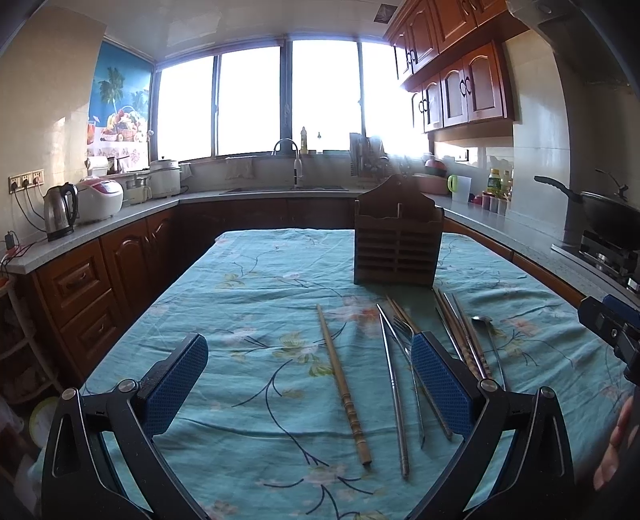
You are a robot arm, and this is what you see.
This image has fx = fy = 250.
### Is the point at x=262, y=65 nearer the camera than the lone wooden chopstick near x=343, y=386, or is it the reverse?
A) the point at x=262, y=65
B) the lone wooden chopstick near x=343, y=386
B) the lone wooden chopstick near x=343, y=386

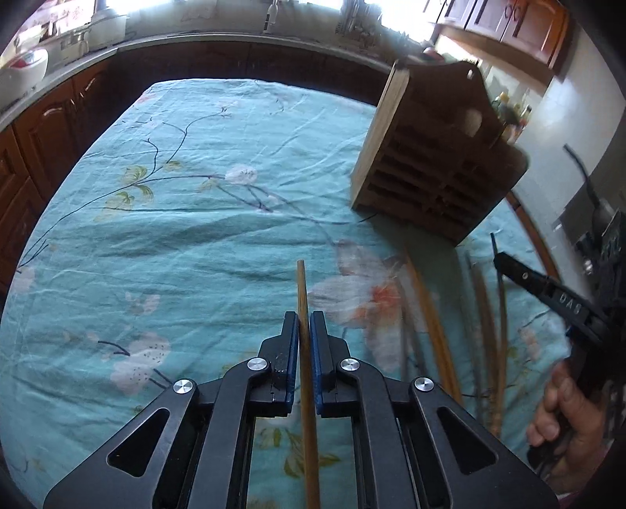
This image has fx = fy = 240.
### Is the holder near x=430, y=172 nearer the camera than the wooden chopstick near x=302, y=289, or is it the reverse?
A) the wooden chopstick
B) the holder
A) the wooden chopstick

